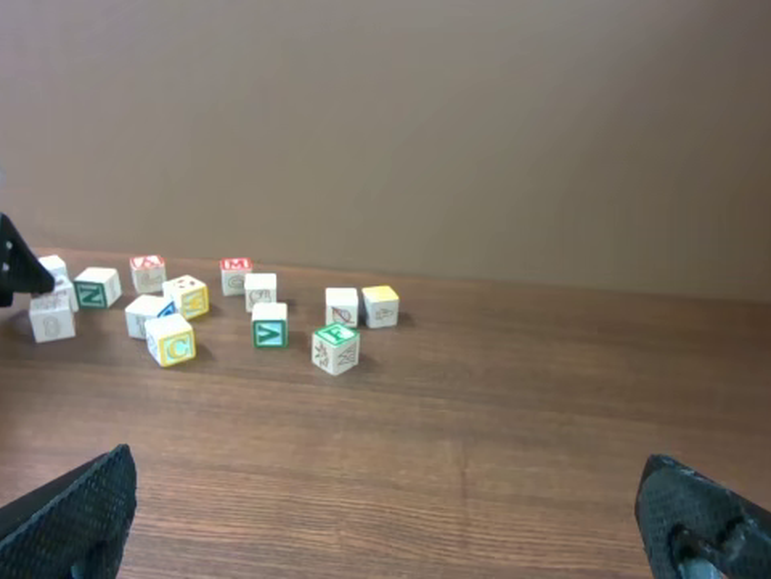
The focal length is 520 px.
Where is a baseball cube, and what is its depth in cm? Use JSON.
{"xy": [236, 266], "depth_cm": 55.5}
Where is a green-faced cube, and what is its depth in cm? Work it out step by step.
Location: (269, 312)
Edge pixels: (269, 303), (269, 346)
Span in the image = 346 − 303 = 43 px
Real span ≈ 3.9 cm
Depth = focal length × real span ÷ span in the image = 520 × 3.9 ÷ 43 = 47.2 cm
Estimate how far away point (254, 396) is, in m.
0.406
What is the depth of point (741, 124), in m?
0.561
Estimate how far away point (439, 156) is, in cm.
58.3
